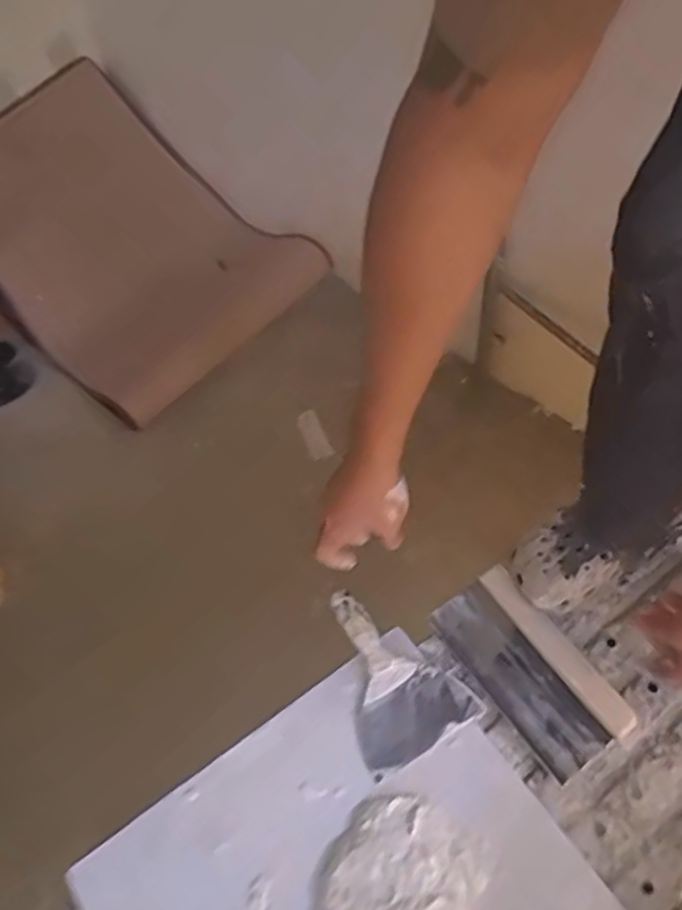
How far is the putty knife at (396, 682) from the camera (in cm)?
88.1
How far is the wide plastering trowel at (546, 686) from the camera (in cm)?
89.2
